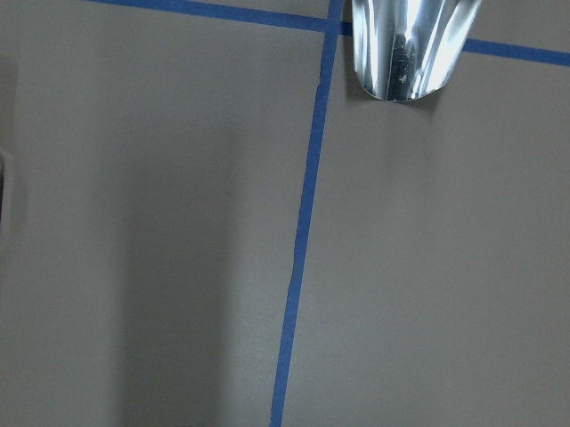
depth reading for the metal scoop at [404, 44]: 29.1 cm
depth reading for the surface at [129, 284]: 33.0 cm
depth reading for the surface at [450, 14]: 28.1 cm
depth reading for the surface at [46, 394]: 33.9 cm
